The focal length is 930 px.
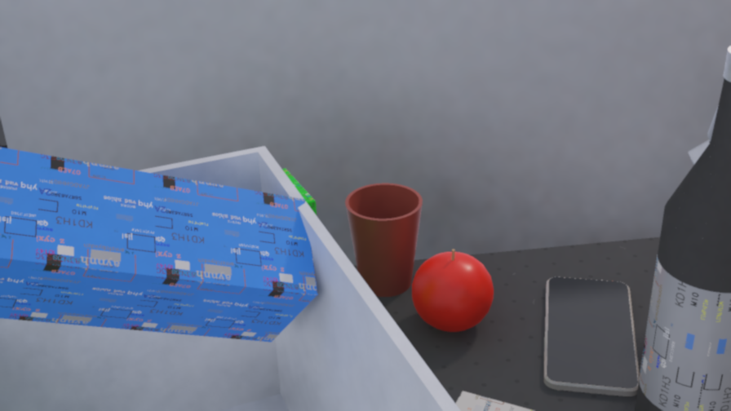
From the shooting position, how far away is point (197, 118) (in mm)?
1108

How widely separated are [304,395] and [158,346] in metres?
0.115

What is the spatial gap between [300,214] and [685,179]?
10.05 inches

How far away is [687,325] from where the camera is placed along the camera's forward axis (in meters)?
0.627

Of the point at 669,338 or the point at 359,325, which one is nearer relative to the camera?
the point at 359,325

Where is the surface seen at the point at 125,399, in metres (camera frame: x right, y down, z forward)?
(-0.180, 0.145, 0.697)

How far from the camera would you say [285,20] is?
3.491ft

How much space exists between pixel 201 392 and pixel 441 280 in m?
0.219

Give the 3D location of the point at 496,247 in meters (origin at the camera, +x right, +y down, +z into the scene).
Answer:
(0.176, 0.056, 1.252)

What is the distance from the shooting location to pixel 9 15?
1.021 metres

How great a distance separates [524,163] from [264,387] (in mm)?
569

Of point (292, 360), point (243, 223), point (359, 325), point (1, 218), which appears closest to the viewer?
point (1, 218)

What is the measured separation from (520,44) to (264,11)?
0.307m

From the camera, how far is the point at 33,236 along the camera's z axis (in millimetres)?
478

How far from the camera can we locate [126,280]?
500mm

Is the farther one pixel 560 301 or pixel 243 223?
pixel 560 301

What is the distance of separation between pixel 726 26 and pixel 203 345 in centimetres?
78.3

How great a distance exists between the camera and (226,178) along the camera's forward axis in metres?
0.647

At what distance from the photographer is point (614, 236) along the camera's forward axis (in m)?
1.268

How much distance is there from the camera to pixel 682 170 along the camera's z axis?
1.231 meters

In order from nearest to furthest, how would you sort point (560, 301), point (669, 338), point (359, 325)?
point (359, 325), point (669, 338), point (560, 301)

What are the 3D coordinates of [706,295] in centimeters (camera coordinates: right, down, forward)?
(22.3, 5.9, 60.9)

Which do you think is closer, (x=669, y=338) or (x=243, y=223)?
(x=243, y=223)
